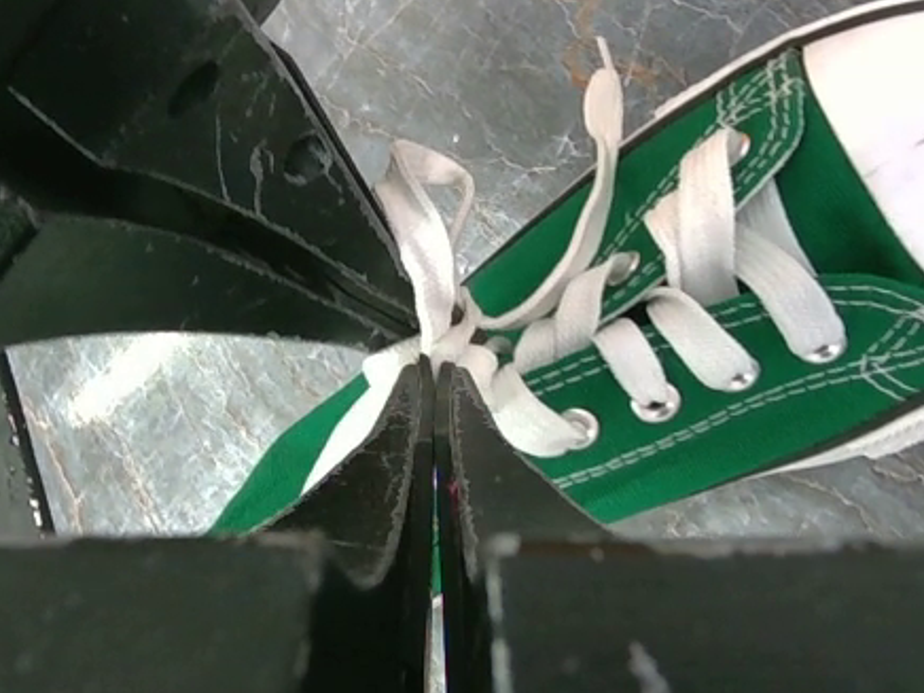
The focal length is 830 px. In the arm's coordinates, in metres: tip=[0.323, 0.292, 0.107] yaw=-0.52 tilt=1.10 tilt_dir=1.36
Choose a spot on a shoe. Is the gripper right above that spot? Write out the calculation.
Shoe: at (857, 238)
Where the gripper would land: (512, 386)
Gap right in the image ≈ 0.067 m
Gap up in the image ≈ 0.028 m
Image right, in the arm's axes = (cos(yaw), sin(yaw)) = (cos(-0.52), sin(-0.52)) = (0.868, -0.497)
Image up, in the arm's axes = (-sin(yaw), cos(yaw)) = (0.497, 0.868)
Move = gap right * image right + gap up * image up = 0.067 * (0.868, -0.497) + 0.028 * (0.497, 0.868) = (0.072, -0.009) m
Target = tip + move = (0.323, 0.292) + (0.072, -0.009) = (0.395, 0.283) m
Length of the move = sqrt(0.072^2 + (-0.009)^2) = 0.073 m
Lined up (within 0.02 m)? 0.073 >= 0.02, so no
